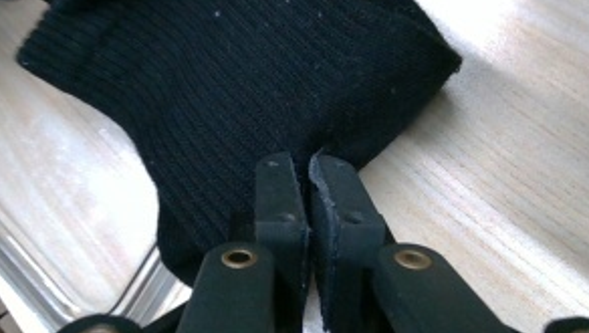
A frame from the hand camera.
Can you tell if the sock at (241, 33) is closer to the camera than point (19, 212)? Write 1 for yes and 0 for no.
1

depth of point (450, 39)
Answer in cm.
12.6 cm or so.

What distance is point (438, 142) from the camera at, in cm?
Around 12.4 cm.

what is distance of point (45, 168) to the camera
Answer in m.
Depth: 0.165 m.

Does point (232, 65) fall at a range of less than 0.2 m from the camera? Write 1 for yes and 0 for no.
1

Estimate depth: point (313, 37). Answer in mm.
Point (313, 37) sits about 95 mm away.

